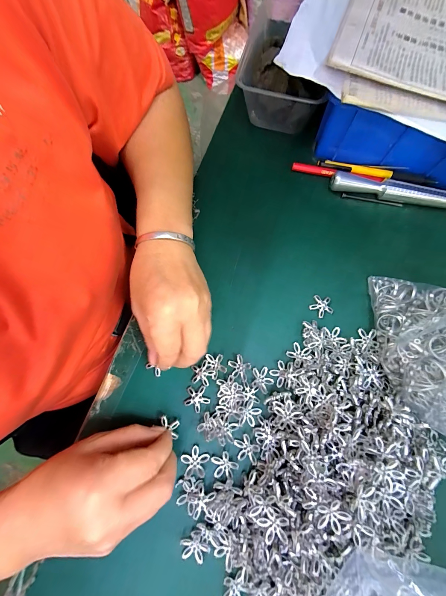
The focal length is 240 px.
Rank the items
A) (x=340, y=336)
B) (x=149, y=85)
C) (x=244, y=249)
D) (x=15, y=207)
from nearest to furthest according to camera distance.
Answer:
1. (x=15, y=207)
2. (x=149, y=85)
3. (x=340, y=336)
4. (x=244, y=249)

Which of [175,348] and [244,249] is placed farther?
[244,249]

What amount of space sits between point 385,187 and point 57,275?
1.154 feet

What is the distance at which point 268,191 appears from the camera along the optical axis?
30.7 cm

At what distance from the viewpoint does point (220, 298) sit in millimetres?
282

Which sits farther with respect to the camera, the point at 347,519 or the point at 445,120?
the point at 445,120

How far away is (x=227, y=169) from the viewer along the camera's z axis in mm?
312

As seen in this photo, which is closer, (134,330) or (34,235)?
(34,235)

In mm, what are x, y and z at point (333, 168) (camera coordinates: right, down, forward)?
(138, -162, 300)

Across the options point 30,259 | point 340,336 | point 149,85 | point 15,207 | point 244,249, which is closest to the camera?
point 15,207

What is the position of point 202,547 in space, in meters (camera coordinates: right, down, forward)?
(-0.018, 0.218, 0.219)

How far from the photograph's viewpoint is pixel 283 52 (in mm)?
237

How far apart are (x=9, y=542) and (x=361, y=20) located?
1.692 feet

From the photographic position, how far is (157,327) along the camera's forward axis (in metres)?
0.193

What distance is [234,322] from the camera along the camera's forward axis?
27.3 cm

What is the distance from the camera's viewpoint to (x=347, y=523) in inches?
7.55

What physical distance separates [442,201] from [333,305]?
18.4 cm

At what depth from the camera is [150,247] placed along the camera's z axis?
0.697ft

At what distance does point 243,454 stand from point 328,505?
0.079 m

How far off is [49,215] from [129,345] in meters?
0.146

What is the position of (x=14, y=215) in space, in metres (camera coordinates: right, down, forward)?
(-0.129, -0.051, 0.153)

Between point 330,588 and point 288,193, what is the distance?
37.9 cm

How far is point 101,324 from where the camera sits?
0.834 ft
